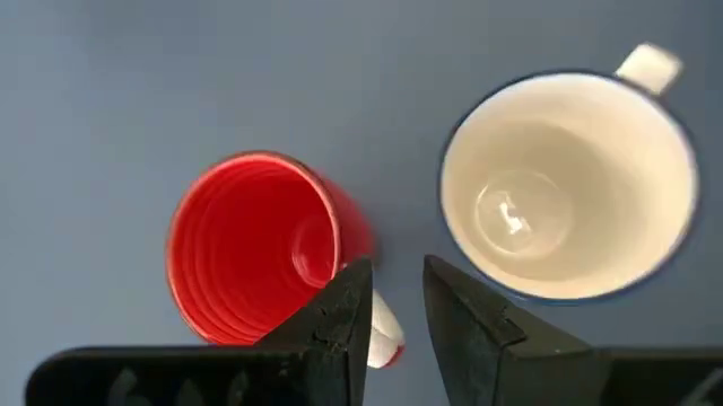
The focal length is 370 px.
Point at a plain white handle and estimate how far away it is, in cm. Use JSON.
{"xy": [651, 67], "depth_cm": 13.9}
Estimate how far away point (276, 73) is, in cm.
29.2
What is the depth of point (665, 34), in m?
0.221
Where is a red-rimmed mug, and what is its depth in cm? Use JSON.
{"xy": [269, 227], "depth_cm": 21.8}
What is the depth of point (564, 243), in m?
0.213
